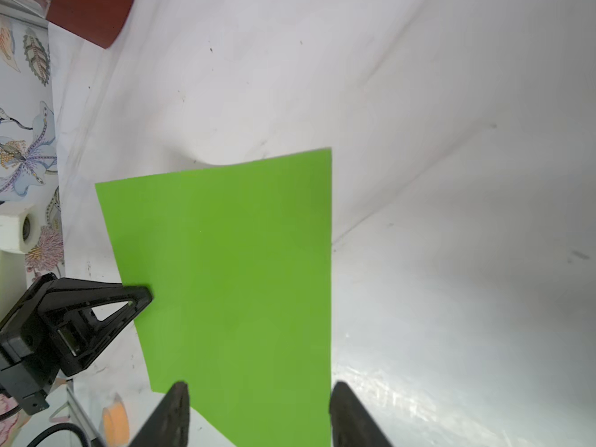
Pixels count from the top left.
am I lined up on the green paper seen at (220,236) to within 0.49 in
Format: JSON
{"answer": false}
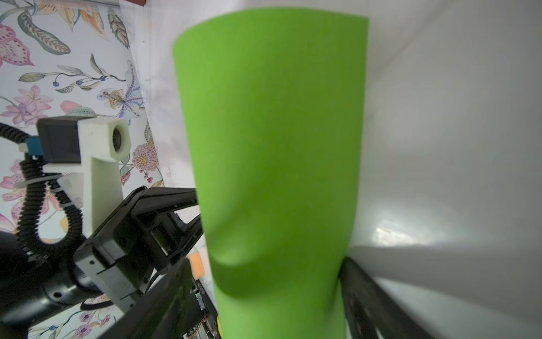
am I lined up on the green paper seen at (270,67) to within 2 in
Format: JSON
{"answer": false}
